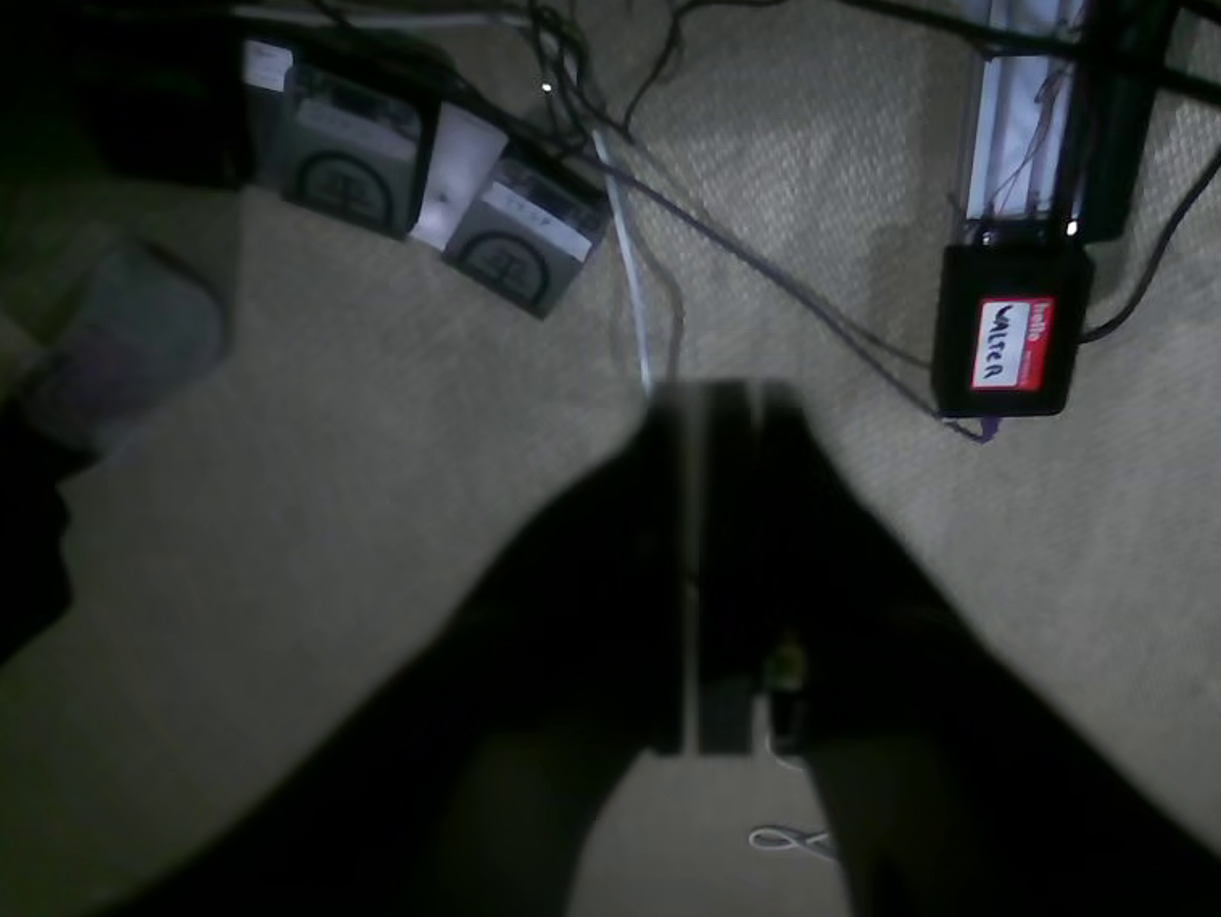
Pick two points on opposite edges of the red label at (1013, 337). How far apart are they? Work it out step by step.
Physical size ≈ 6.9 cm
Edge pixels: (1005, 390), (1019, 298)
Size in pixels = √((1019 − 1005)² + (390 − 298)²) = 93 px
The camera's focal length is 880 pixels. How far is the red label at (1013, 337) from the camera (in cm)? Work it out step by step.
Distance = focal length × physical size ÷ size in pixels = 880 × 6.9 ÷ 93 = 65.3 cm
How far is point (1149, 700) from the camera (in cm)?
92.4
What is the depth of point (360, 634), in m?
0.888
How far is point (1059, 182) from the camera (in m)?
0.605
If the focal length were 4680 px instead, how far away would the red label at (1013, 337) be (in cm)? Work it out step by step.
Distance = focal length × physical size ÷ size in pixels = 4680 × 6.9 ÷ 93 = 347.2 cm
